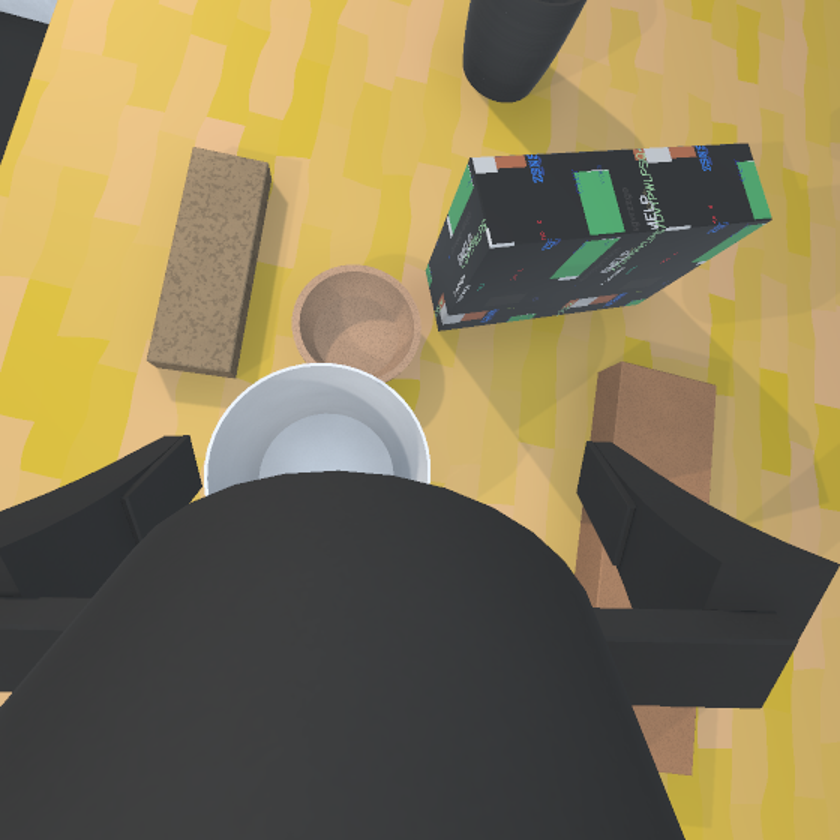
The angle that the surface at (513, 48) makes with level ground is 87°.
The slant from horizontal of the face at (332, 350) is 0°.
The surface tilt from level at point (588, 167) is 0°.
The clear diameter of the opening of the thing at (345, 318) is 7.1 centimeters.
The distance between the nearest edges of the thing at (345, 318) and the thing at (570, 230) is 1.7 centimeters.
